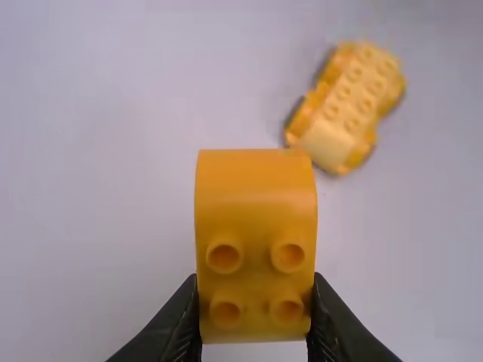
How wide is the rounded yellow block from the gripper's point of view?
The true width of the rounded yellow block is 31 mm.
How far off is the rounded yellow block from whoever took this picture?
The depth of the rounded yellow block is 75 mm.
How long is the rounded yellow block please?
Along its longest axis, the rounded yellow block measures 54 mm.
